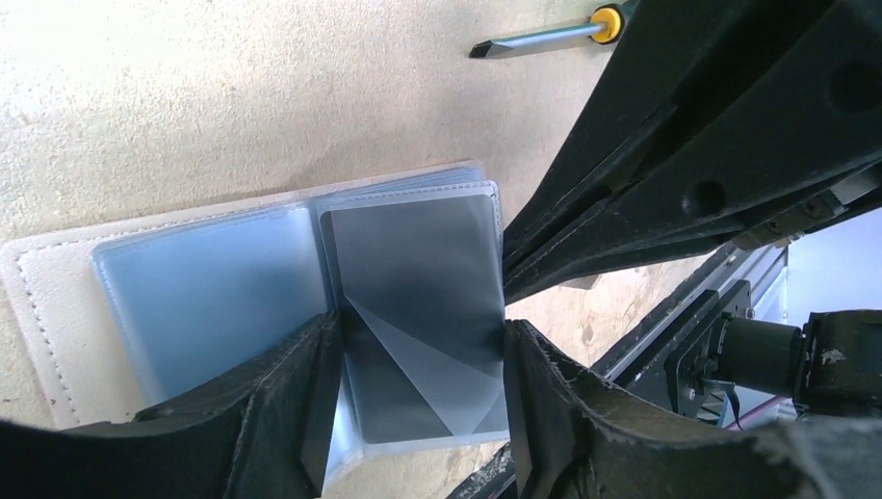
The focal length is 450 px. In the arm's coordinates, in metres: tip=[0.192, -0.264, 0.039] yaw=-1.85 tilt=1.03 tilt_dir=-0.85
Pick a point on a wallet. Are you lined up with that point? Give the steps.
Wallet: pixel (381, 252)
Going straight down, the gripper lands at: (423, 326)
Gap right in the picture ≈ -0.013 m
Gap up in the picture ≈ 0.024 m
Picture right, in the arm's axes = (cos(yaw), sin(yaw)) = (cos(-1.85), sin(-1.85)) = (-0.276, -0.961)
Picture up, in the arm's axes = (-sin(yaw), cos(yaw)) = (0.961, -0.276)
Move = gap right × picture right + gap up × picture up = -0.013 × (-0.276, -0.961) + 0.024 × (0.961, -0.276) = (0.027, 0.006) m
New position = tip + move = (0.192, -0.264) + (0.027, 0.006) = (0.219, -0.258) m
Distance to move = √(0.027² + 0.006²) = 0.028 m
Lined up (within 0.02 m)? 0.028 ≥ 0.02, so no
